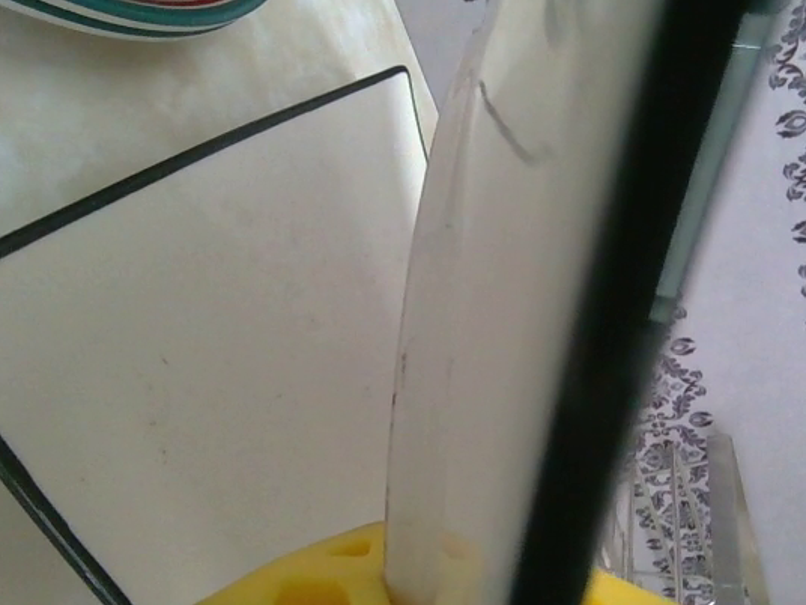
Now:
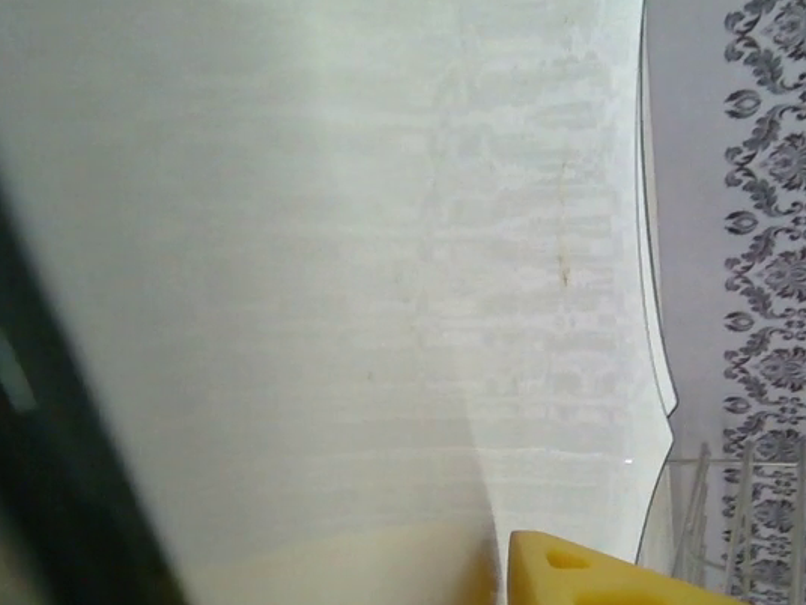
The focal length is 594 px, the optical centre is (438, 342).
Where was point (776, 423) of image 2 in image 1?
[653, 437]
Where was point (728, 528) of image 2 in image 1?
[649, 537]
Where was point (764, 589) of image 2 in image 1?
[695, 584]
